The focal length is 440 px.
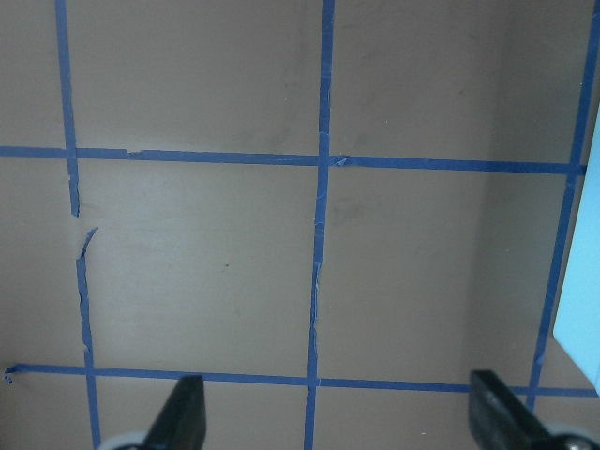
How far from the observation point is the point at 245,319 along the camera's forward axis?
0.46m

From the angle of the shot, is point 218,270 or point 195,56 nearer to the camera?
point 195,56

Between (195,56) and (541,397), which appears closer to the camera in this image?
(195,56)

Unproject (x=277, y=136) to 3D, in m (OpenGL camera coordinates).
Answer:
(-0.024, 0.085, -0.416)

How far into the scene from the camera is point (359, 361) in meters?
0.47

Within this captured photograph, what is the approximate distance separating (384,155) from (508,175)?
0.12 metres

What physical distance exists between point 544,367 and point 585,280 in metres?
0.12

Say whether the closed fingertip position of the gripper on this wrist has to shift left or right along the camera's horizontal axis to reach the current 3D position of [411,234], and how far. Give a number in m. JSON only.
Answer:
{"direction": "right", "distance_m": 0.097}

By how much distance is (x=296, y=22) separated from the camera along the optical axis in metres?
0.39

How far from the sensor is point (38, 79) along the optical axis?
41.2 centimetres

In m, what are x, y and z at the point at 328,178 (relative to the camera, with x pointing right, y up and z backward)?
(0.026, 0.045, -0.423)

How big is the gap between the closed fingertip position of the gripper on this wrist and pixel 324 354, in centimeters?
31.8

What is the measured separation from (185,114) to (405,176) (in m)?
0.22

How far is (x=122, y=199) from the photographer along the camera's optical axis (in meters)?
0.44

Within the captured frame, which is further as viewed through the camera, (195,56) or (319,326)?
(319,326)

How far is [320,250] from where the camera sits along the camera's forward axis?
1.446ft

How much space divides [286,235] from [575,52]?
0.31 metres

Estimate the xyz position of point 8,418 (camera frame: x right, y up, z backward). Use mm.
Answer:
(-340, -225, -502)

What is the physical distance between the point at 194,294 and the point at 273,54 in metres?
0.25

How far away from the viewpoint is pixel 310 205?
16.94 inches

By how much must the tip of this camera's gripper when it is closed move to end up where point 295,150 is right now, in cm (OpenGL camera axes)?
(-1.8, 12.9, -25.8)

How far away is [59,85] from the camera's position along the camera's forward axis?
1.354 ft

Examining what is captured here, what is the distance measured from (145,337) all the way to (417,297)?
11.49 inches

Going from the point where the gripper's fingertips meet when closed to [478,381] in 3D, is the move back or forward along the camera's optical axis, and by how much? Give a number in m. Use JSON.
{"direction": "back", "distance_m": 0.023}

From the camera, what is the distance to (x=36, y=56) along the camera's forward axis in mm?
408
